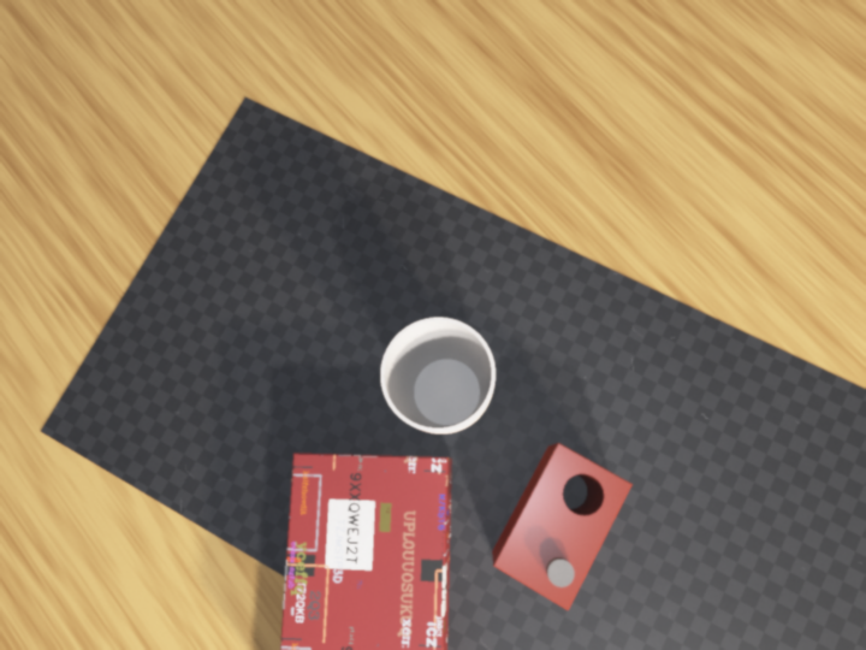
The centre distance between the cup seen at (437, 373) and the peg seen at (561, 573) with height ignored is 4.1 in.
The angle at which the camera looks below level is 78 deg.
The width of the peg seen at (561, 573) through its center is 0.5 in.
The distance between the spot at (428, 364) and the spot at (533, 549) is 4.8 in.
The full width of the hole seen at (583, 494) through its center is 0.8 in.
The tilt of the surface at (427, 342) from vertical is 4 deg.
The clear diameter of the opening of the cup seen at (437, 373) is 2.0 in.
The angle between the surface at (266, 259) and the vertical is 90 deg.
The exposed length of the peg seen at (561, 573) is 0.3 in.
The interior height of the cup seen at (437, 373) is 3.1 in.
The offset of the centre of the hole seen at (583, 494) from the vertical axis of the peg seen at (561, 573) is 1.4 in.
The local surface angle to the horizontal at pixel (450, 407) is 0 deg.
